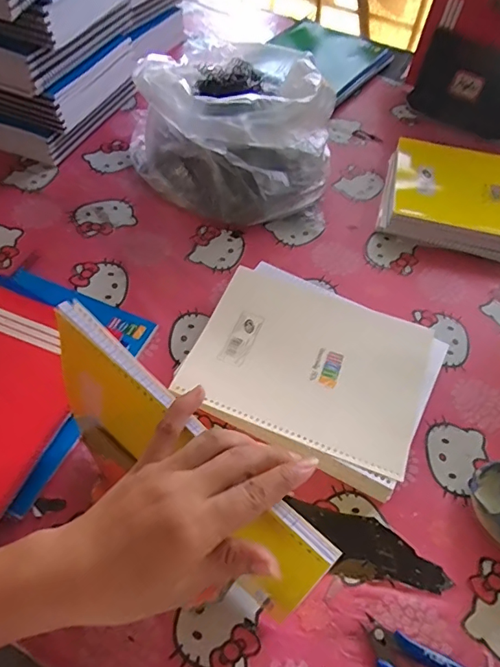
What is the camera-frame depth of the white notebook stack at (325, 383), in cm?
55.5
